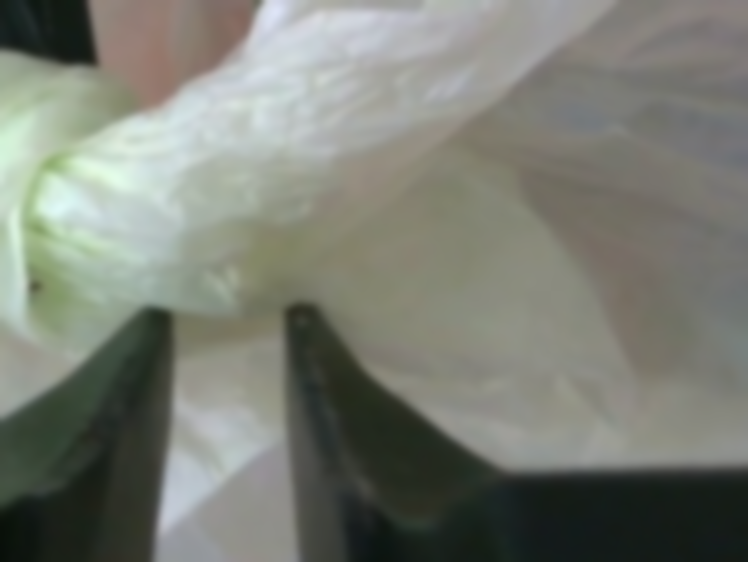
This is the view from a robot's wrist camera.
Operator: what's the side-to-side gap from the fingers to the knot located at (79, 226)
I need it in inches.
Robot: 1 in left.
